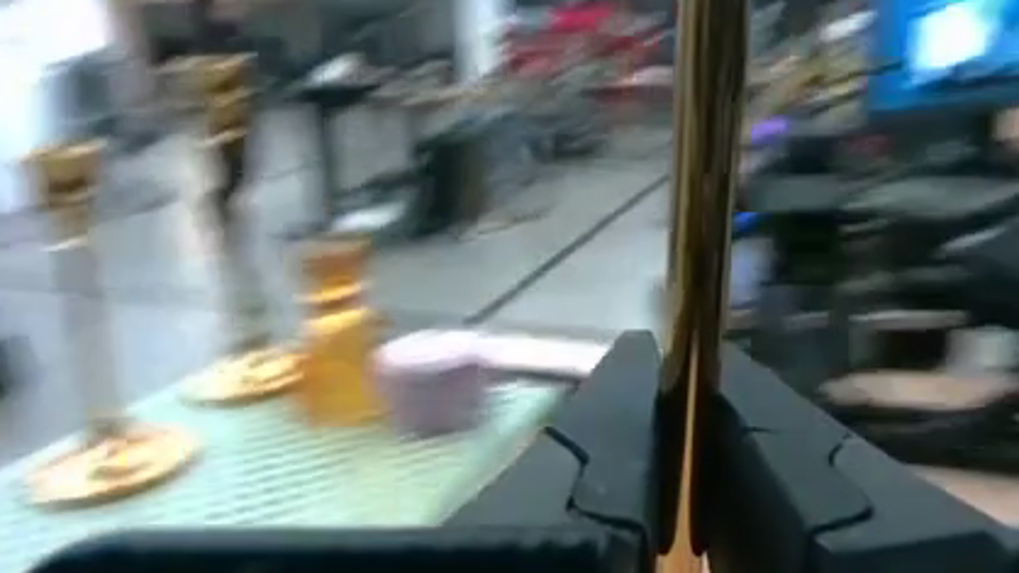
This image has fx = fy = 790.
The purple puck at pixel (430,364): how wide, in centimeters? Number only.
5.1
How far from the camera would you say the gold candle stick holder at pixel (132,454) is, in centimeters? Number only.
38.1
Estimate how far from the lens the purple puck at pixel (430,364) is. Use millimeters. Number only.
395
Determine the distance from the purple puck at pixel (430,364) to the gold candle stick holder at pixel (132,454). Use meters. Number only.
0.149
